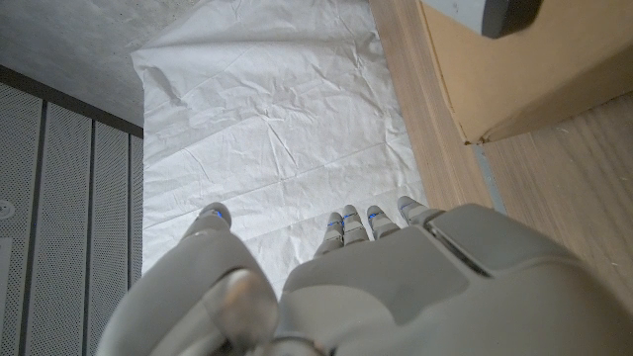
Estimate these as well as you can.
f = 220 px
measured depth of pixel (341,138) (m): 0.582
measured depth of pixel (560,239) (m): 0.174
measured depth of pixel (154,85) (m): 0.789
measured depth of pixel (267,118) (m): 0.636
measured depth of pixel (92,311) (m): 1.054
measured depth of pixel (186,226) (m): 0.649
